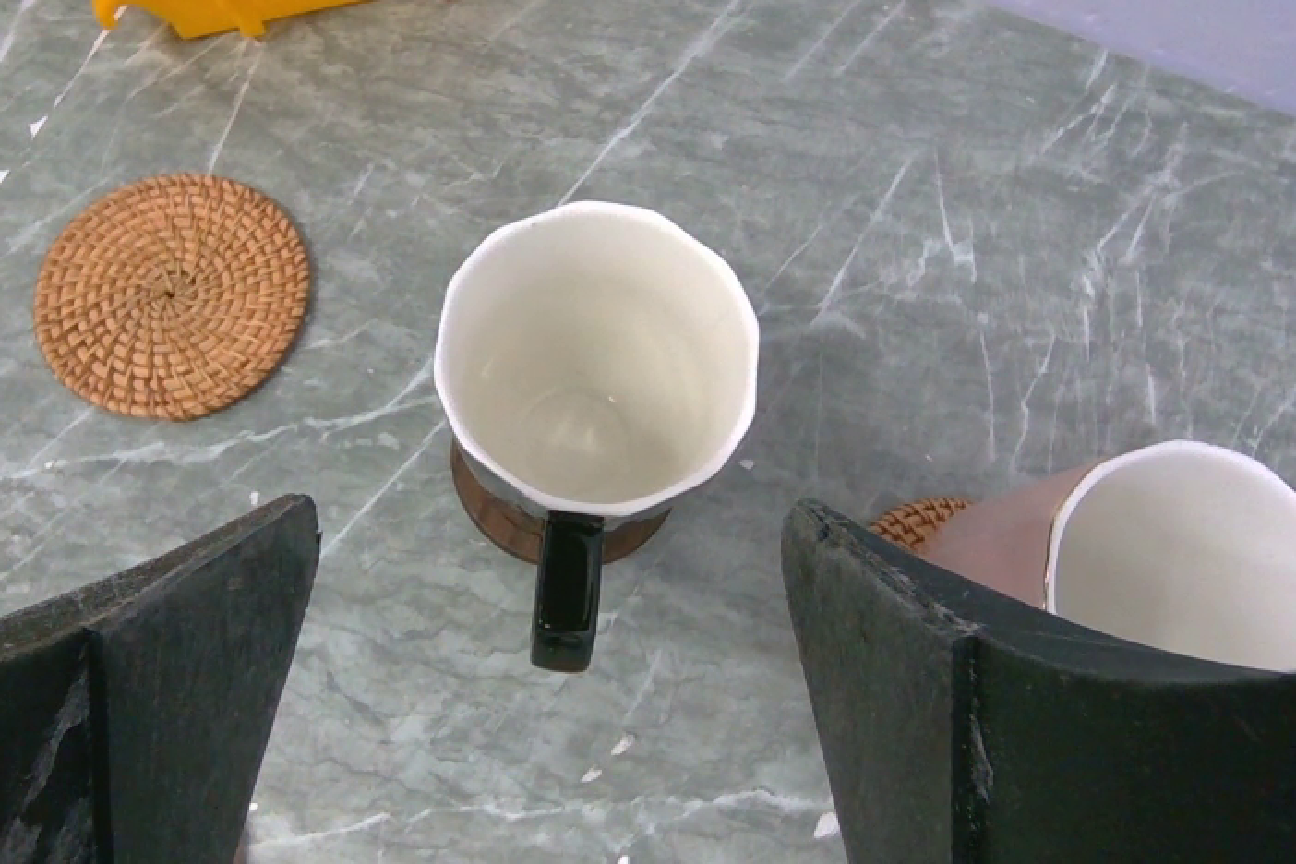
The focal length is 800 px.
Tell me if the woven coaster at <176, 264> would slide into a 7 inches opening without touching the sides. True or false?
True.
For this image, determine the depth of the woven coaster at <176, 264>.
0.322 metres.
